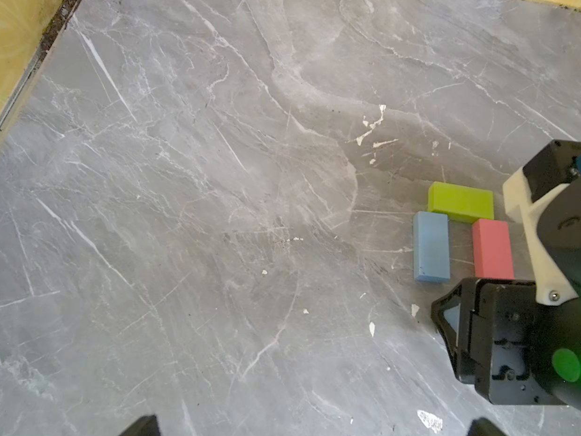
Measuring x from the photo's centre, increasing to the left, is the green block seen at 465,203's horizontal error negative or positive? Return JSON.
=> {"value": "negative"}
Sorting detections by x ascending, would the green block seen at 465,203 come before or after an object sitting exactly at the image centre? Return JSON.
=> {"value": "after"}
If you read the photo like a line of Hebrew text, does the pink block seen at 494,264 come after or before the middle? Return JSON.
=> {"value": "before"}
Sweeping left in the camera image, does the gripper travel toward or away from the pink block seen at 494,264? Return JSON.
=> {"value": "away from"}
